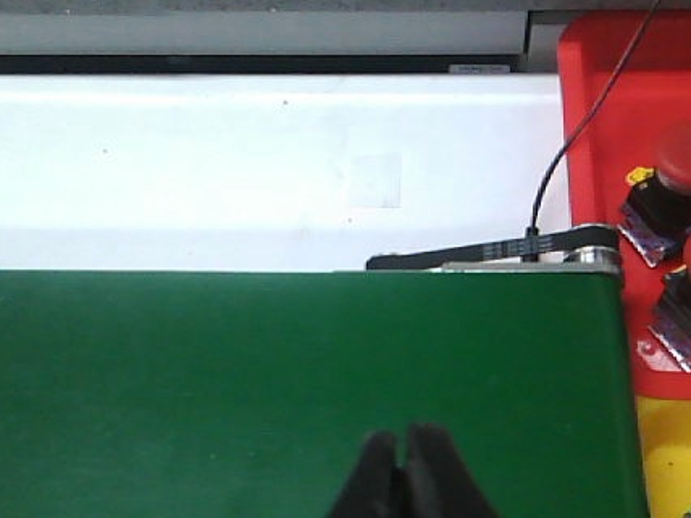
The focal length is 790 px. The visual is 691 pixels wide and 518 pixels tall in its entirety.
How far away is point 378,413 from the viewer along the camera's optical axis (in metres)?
0.312

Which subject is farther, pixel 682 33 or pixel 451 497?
pixel 682 33

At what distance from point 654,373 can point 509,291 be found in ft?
0.256

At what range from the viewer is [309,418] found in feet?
1.034

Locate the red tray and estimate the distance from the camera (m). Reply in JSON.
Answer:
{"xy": [596, 100], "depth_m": 0.418}

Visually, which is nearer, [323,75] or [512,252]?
[512,252]

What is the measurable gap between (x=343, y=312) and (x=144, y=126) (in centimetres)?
23.8

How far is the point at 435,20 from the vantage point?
0.482 meters

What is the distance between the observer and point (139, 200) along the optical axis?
1.568 feet

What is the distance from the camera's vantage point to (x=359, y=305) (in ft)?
1.113

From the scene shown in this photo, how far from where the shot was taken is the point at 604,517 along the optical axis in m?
0.277

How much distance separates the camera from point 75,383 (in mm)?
337

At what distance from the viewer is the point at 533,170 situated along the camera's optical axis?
45.6 cm

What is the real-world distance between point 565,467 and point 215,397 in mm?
141

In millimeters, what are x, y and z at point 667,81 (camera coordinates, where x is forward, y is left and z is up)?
(474, -197, 109)

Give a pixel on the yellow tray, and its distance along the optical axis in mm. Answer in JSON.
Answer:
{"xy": [664, 472], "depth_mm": 346}

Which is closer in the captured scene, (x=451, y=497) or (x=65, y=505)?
(x=451, y=497)

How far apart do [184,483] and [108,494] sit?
1.14 inches

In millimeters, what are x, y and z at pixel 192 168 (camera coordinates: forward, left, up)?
(488, 92, 54)
